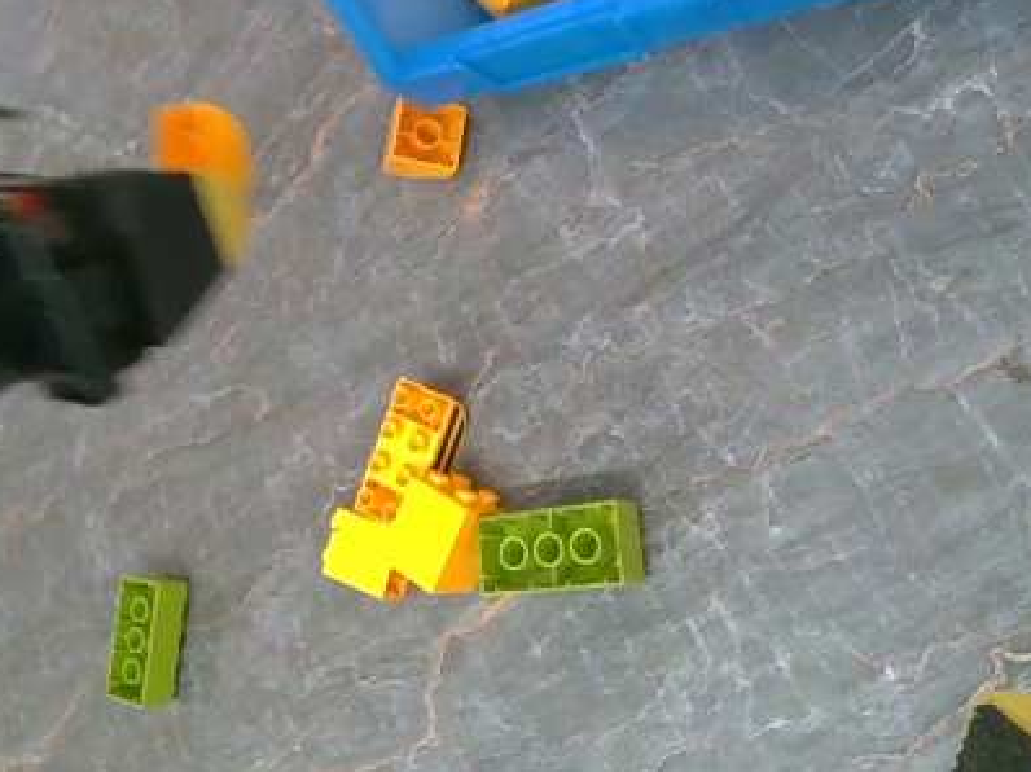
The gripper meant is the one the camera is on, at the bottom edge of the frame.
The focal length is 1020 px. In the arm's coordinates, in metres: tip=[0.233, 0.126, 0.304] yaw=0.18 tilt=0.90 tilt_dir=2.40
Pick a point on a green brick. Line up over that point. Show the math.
Green brick: pixel (563, 547)
Going straight down, the gripper lands at: (999, 623)
Offset right in the picture ≈ -0.145 m
Offset up in the picture ≈ 0.025 m
Picture right, in the arm's axes = (cos(yaw), sin(yaw)) = (cos(0.18), sin(0.18)) = (0.984, 0.179)
Picture up, in the arm's axes = (-sin(yaw), cos(yaw)) = (-0.179, 0.984)
Move = offset right × picture right + offset up × picture up = -0.145 × (0.984, 0.179) + 0.025 × (-0.179, 0.984) = (-0.147, -0.001) m
Target = tip + move = (0.233, 0.126) + (-0.147, -0.001) = (0.086, 0.125) m
Distance to move = √((-0.147)² + (-0.001)²) = 0.147 m
Lined up to begin with (within 0.02 m)? 0.147 ≥ 0.02, so no
